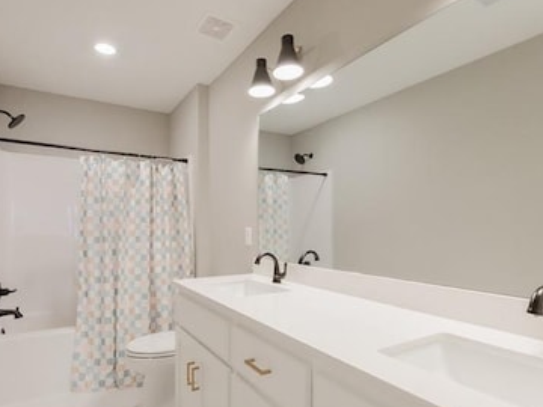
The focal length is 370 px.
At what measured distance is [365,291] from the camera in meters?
1.48

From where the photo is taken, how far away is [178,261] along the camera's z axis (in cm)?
288

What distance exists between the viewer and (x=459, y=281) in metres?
1.15

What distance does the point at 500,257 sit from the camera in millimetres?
1058

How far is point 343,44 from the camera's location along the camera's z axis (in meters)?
1.63

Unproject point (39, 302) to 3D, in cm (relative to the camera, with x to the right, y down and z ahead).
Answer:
(-197, 86, 312)

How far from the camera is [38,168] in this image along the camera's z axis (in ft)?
10.4

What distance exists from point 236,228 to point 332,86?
1141 millimetres

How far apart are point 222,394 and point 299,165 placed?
44.6 inches

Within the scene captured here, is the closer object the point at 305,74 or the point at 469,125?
the point at 469,125

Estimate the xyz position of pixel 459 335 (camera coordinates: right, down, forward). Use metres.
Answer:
(0.51, 0.36, 0.94)

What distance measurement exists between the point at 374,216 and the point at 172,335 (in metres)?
1.68

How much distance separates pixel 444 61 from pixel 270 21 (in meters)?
1.16

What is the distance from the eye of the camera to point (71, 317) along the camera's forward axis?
3195 millimetres

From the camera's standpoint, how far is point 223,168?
2.61 meters

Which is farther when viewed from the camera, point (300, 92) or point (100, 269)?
point (100, 269)

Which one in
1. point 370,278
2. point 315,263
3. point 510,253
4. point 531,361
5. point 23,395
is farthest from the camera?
point 23,395

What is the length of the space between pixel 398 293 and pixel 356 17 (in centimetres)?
111

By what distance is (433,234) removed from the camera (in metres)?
1.26

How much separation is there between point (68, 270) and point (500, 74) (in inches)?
133

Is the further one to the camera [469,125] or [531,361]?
[469,125]

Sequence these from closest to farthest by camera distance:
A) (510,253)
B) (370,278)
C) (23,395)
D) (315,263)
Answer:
(510,253) → (370,278) → (315,263) → (23,395)

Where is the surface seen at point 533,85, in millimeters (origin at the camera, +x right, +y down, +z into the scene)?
(719, -316, 1034)
